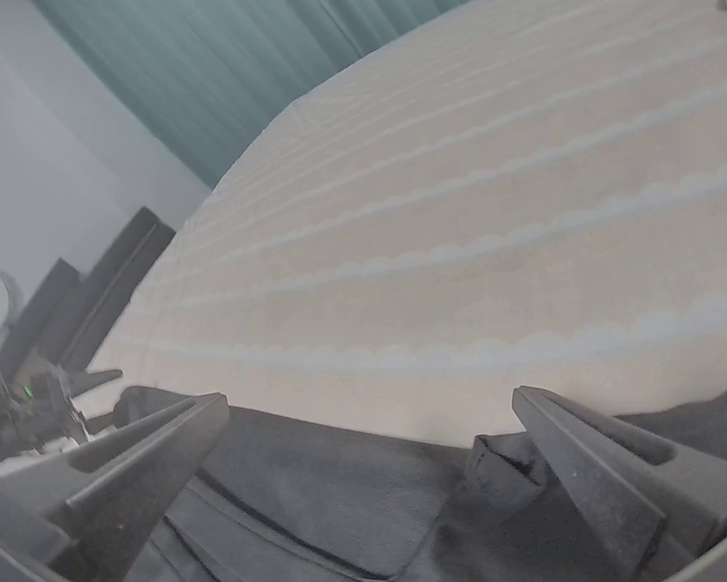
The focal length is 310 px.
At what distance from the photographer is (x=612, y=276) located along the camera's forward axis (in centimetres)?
13.4

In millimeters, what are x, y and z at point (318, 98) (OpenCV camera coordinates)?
(-155, -640, 916)

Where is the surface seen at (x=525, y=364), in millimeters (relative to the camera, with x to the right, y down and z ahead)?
(79, 38, 143)

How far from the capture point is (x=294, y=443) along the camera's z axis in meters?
0.190

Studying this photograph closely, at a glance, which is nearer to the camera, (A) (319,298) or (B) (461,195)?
(B) (461,195)

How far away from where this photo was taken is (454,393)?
0.157m

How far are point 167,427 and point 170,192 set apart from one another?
99.28 inches

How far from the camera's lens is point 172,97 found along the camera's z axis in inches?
61.32

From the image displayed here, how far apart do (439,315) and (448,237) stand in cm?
6.3

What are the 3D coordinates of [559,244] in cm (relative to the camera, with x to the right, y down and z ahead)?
(11.5, -2.4, 16.3)

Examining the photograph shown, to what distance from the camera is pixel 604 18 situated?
0.242m

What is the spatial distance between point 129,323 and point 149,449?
0.730 meters

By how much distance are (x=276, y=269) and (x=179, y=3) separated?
182.7cm

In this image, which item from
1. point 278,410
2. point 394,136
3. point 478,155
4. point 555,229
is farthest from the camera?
point 394,136

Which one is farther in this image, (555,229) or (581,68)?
(581,68)

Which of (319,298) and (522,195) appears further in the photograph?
(319,298)

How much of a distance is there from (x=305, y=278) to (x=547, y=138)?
248 millimetres

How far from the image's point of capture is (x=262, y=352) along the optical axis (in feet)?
0.891

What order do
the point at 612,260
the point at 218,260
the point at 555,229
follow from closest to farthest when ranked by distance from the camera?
the point at 612,260 < the point at 555,229 < the point at 218,260

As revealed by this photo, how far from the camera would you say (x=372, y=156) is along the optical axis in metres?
0.366

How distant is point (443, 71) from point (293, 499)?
55.7 centimetres

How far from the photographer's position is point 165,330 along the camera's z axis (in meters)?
0.446

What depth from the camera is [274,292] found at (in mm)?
317
